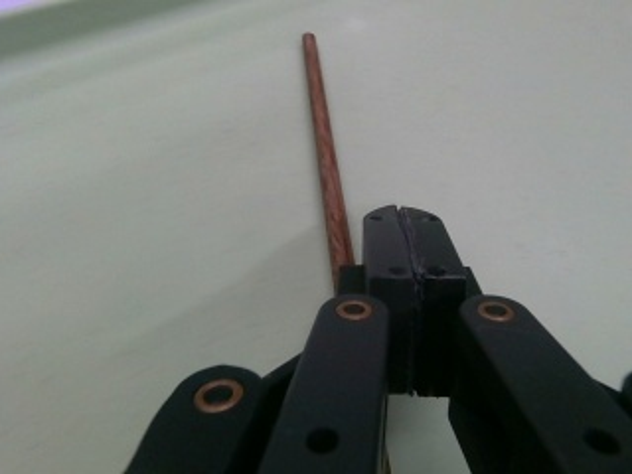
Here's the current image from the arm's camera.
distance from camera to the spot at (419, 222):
9.9 centimeters.
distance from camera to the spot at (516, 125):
14.5 centimeters.
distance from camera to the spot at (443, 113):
14.4 centimeters.
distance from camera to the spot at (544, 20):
17.1 centimeters.
